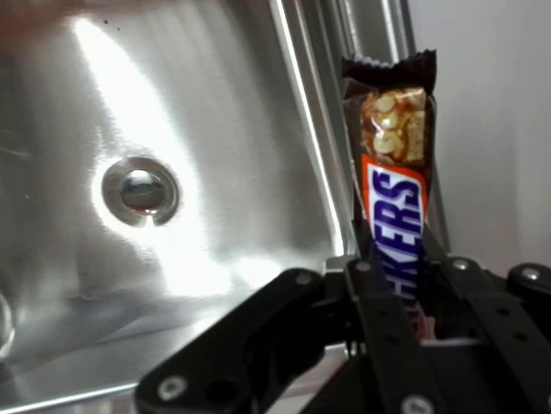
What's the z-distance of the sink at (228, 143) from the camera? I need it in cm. The camera sees the sink at (228, 143) at a depth of 36.6 cm.
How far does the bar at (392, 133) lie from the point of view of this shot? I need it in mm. The z-distance from the camera to the bar at (392, 133) is 140 mm.
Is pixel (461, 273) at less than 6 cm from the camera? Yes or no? no
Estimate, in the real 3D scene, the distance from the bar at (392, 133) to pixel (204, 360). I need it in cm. Going straight from the bar at (392, 133) to pixel (204, 360) covers 9.3 cm.
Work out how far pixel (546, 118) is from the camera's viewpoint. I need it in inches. Pixel (546, 118) is at a depth of 9.5 in.
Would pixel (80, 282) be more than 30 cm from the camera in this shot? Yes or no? yes
